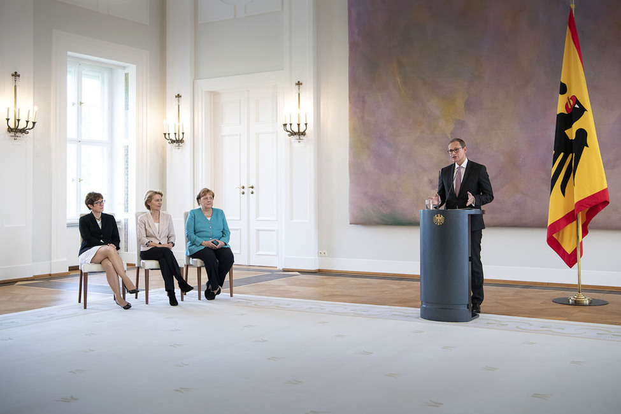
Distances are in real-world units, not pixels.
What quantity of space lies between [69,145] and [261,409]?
23.8 feet

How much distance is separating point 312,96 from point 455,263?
4306 mm

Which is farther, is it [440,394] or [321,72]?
[321,72]

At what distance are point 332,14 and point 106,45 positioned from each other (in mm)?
3255

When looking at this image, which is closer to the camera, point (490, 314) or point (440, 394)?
point (440, 394)

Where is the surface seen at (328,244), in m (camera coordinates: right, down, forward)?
(0.25, 0.52, 8.32)

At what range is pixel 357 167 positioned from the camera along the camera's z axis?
803 cm

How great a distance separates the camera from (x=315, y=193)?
8.32 metres

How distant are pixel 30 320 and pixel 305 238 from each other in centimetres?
414

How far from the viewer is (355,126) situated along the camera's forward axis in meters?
8.04

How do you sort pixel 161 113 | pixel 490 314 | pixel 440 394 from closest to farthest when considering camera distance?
1. pixel 440 394
2. pixel 490 314
3. pixel 161 113

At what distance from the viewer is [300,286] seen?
6.84 m

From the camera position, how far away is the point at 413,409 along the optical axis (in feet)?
8.68

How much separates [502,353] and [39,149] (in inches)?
254

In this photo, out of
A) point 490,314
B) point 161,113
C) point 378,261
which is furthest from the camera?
point 161,113

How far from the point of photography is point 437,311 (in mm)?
4664

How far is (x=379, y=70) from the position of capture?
310 inches

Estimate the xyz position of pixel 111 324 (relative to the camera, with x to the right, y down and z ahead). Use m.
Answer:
(-1.51, 0.89, 4.63)

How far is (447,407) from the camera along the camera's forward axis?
2.66m

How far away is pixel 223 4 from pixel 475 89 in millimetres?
4085

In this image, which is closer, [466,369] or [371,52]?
[466,369]

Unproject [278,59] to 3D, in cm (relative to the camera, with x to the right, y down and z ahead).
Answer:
(-46, -209, 866)

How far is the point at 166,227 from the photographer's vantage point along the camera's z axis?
19.3 ft
